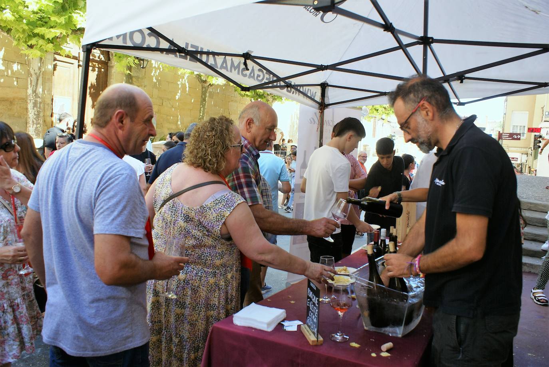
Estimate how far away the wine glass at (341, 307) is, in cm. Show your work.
Edges: (341, 284), (341, 342)
Physical span ≈ 27.1 cm
Apparent span = 342 − 284 = 58 px
Focal length ≈ 400 px
Distance = focal length × physical span ÷ apparent span = 400 × 27.1 ÷ 58 = 186.9 cm
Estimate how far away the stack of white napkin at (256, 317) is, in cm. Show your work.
Edges: (237, 312), (281, 321)
Physical span ≈ 22.1 cm
Apparent span = √((281 − 237)² + (321 − 312)²) = 45 px
Distance = focal length × physical span ÷ apparent span = 400 × 22.1 ÷ 45 = 196.4 cm
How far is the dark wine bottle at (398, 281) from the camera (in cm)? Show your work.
Edges: (389, 241), (402, 292)
Physical span ≈ 28.4 cm
Apparent span = √((402 − 389)² + (292 − 241)²) = 53 px
Distance = focal length × physical span ÷ apparent span = 400 × 28.4 ÷ 53 = 214.3 cm
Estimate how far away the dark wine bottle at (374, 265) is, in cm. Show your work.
Edges: (368, 244), (379, 284)
Physical span ≈ 23.0 cm
Apparent span = √((379 − 368)² + (284 − 244)²) = 41 px
Distance = focal length × physical span ÷ apparent span = 400 × 23.0 ÷ 41 = 224.4 cm
